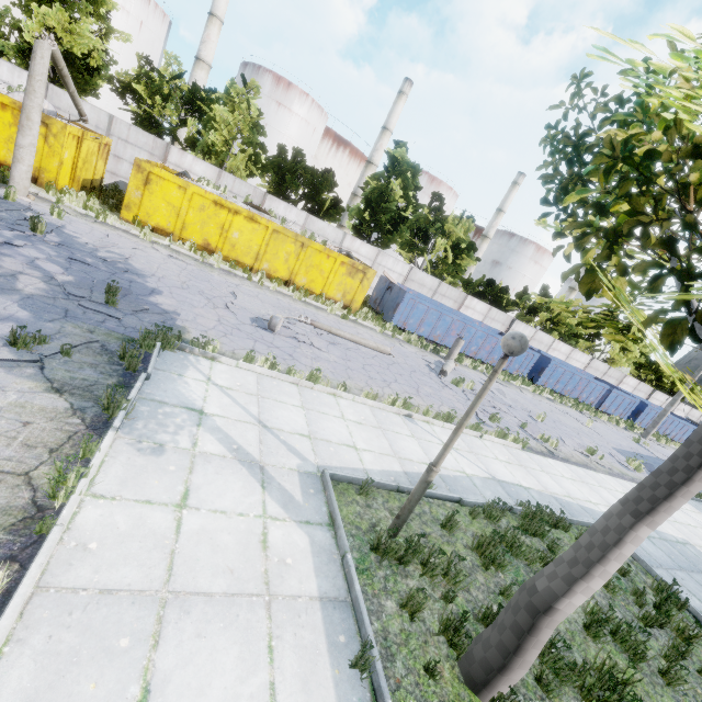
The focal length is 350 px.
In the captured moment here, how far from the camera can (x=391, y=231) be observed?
27578mm

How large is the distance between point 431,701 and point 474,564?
93.5 inches

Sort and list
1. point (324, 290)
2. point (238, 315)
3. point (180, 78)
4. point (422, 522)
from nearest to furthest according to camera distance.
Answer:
1. point (422, 522)
2. point (238, 315)
3. point (324, 290)
4. point (180, 78)

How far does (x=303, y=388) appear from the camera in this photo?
8.38 metres

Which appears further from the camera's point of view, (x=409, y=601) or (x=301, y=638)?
(x=409, y=601)

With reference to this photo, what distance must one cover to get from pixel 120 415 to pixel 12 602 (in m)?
2.47

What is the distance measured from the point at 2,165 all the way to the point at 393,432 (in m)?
17.6

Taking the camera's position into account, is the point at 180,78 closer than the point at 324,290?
No

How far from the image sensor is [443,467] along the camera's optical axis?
26.2ft

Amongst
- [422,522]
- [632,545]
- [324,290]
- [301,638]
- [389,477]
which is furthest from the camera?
[324,290]

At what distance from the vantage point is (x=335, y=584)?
4.14 meters

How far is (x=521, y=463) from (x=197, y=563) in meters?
9.62

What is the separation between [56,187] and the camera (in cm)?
1405

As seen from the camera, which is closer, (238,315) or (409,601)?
(409,601)

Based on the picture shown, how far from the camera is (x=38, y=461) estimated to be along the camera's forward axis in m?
3.86

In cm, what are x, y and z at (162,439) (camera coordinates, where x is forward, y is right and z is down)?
(495, -265, 125)

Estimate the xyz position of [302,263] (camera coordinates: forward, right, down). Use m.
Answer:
(17.67, -2.46, -4.39)

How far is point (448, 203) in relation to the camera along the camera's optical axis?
2239 inches

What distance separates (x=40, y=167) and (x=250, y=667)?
718 inches

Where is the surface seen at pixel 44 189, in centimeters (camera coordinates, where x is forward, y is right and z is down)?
(1389, -1213, -640)

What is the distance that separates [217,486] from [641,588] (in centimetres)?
863

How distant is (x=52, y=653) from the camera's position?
102 inches

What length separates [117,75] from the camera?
21.7 metres
